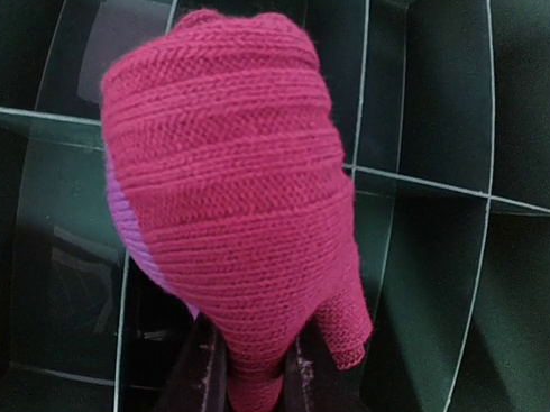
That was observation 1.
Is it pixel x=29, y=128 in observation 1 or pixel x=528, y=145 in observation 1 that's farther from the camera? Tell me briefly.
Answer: My answer is pixel x=528, y=145 in observation 1.
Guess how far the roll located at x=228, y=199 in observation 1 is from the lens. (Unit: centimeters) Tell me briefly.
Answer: About 5.8 cm.
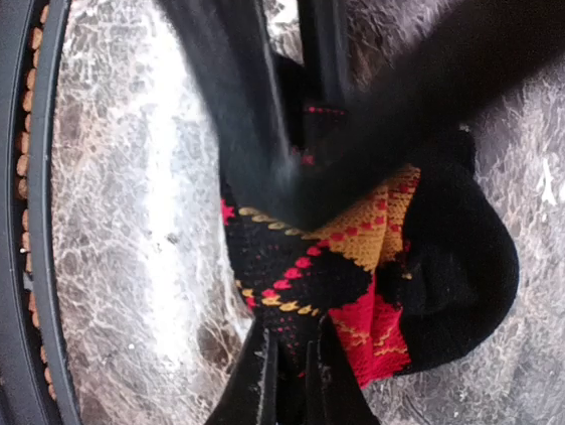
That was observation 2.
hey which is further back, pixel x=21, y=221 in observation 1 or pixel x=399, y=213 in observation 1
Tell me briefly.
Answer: That would be pixel x=399, y=213 in observation 1.
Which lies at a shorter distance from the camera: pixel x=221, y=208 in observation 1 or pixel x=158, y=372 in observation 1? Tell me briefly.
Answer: Pixel x=221, y=208 in observation 1.
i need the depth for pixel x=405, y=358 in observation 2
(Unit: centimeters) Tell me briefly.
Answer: I'd estimate 9.8 cm.
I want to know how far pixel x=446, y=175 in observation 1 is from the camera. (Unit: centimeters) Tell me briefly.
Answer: 15.8 cm.
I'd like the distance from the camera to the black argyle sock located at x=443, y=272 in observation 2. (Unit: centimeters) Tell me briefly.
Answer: Maybe 9.6 cm.
